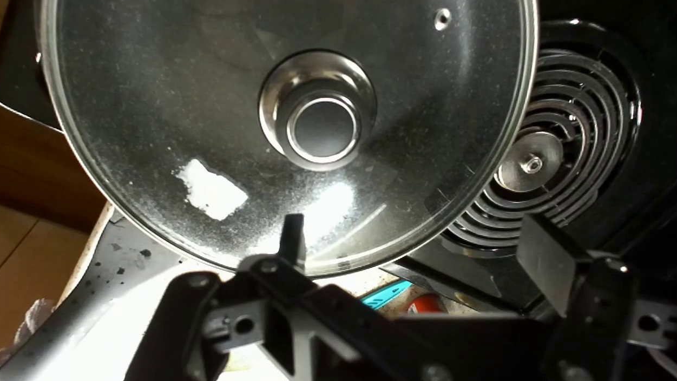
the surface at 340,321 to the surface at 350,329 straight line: 3 mm
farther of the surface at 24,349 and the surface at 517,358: The surface at 24,349
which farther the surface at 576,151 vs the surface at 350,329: The surface at 576,151
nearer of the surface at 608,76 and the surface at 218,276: The surface at 218,276
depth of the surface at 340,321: 85 mm
